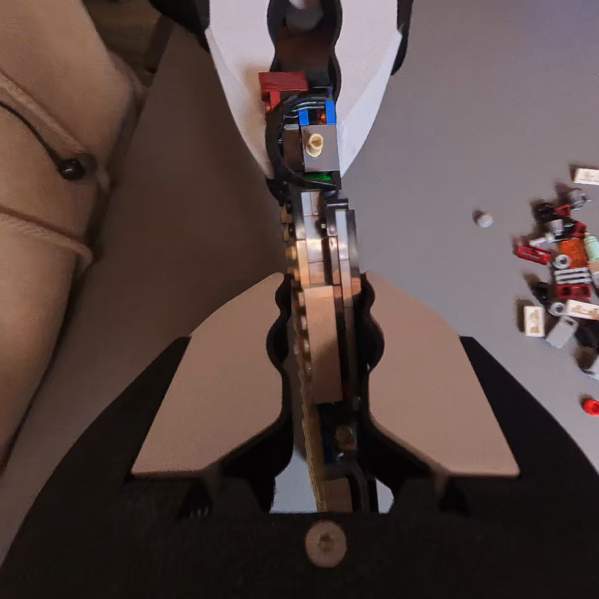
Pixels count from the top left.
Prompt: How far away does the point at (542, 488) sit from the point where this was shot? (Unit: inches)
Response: The camera is 2.2 inches from the point at (542, 488).

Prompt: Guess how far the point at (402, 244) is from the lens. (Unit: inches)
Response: Its depth is about 8.3 inches.

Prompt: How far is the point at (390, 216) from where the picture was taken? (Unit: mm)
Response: Its depth is about 216 millimetres.

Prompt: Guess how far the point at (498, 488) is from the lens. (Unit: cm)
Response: The depth is 5.8 centimetres.

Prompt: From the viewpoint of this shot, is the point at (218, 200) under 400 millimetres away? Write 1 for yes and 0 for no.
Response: 1

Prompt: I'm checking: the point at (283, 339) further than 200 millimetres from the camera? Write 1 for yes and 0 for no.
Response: 0

